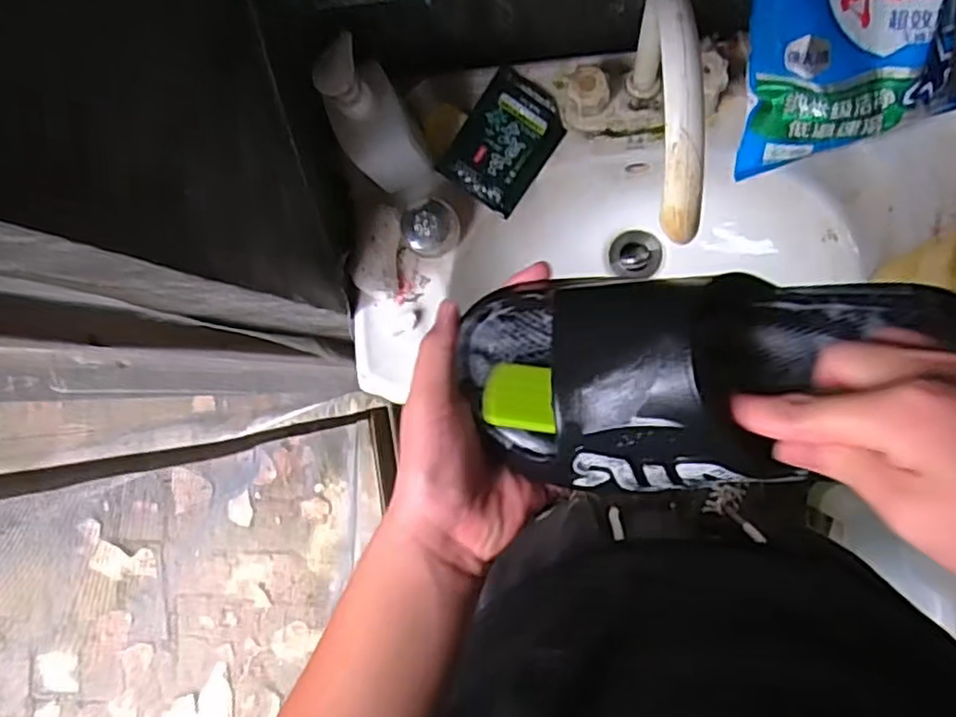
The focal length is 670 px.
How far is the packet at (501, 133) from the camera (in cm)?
67.5
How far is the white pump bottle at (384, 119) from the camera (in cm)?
59.7
